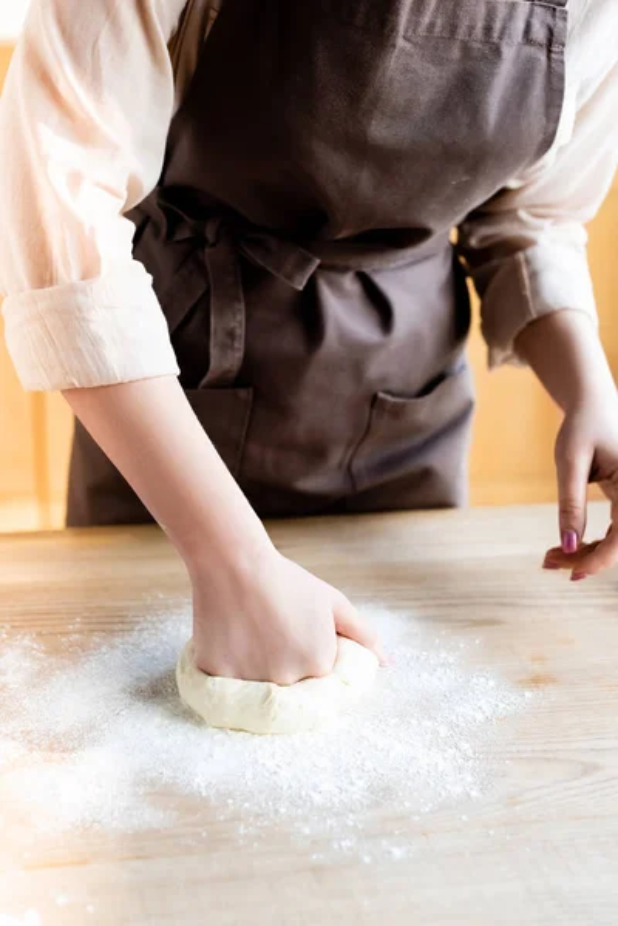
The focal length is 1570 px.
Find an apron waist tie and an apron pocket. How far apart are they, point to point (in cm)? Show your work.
Apron waist tie: pixel (230, 280), depth ≈ 152.4 cm
Apron pocket: pixel (416, 434), depth ≈ 169.3 cm
Gap in the image plane ≈ 24.2 cm
Depth gap = 169.3 - 152.4 = 16.9 cm
Straight-line distance = sqrt(gap in the image plane^2 + depth gap^2) = sqrt(24.2^2 + 16.9^2) = 29.5 cm
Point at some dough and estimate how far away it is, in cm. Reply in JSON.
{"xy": [277, 698], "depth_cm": 123.5}
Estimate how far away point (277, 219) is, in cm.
147.5
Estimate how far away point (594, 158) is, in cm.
157.9
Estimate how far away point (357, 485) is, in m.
1.683
